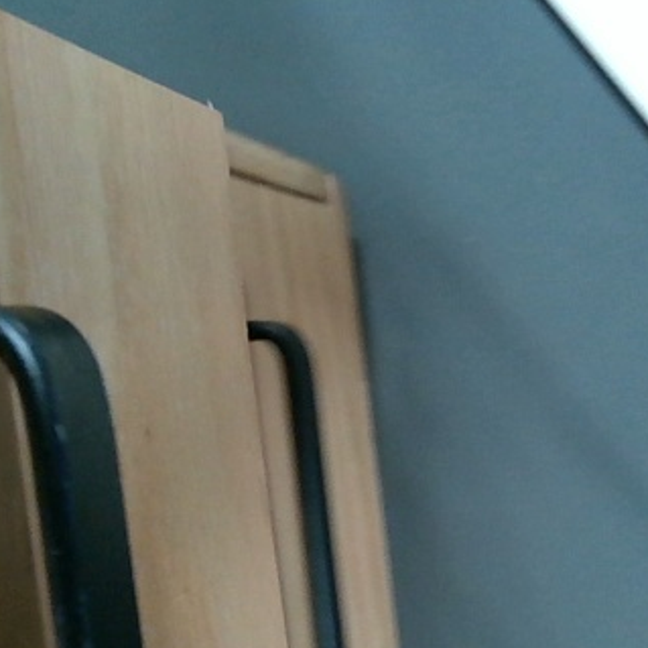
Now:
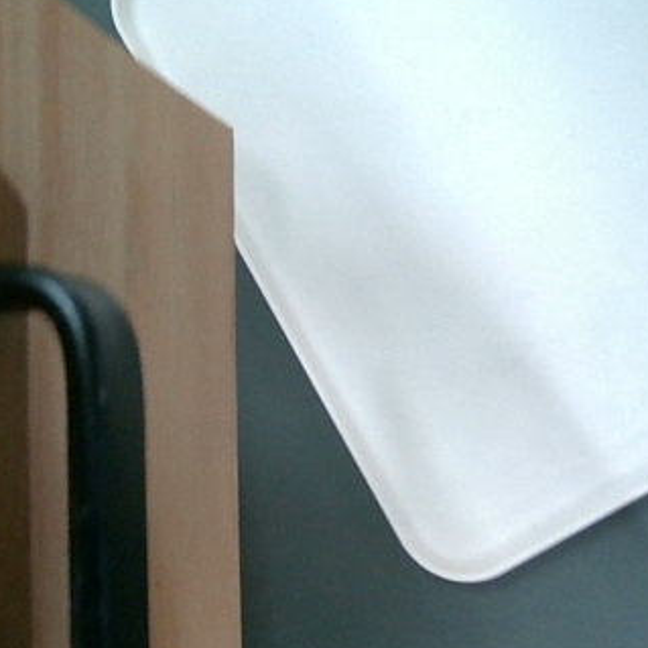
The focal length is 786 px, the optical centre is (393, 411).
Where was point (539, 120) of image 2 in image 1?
out of view
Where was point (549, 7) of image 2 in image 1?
out of view
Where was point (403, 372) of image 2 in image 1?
out of view
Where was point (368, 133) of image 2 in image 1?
out of view
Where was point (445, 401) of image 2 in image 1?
out of view
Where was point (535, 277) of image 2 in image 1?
out of view
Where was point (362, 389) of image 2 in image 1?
out of view
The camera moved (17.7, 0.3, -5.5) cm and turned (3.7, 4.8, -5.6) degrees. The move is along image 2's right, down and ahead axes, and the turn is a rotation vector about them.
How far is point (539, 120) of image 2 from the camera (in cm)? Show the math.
Same point in image 1: out of view, so can't triangulate
Estimated depth ≈ 36.2 cm
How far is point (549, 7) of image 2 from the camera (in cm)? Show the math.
Same point in image 1: out of view, so can't triangulate
Estimated depth ≈ 36.1 cm
